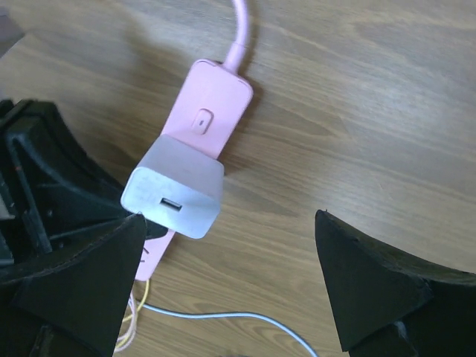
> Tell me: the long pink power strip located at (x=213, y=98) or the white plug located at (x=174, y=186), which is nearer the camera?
the white plug
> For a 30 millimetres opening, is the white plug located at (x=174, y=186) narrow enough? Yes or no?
no
